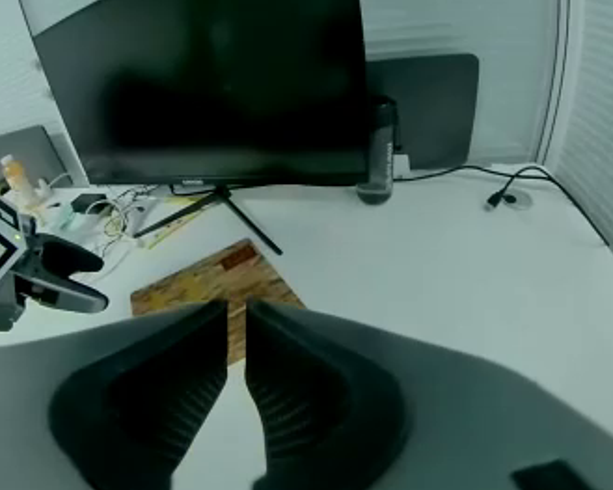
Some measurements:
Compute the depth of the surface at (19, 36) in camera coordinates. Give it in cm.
36.5 cm

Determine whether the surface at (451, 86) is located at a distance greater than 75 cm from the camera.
No

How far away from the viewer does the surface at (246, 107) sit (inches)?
14.6 in

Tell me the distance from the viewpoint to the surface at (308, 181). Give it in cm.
45.1 cm

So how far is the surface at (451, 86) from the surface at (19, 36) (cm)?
107.9 cm

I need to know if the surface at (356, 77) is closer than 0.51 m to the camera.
Yes

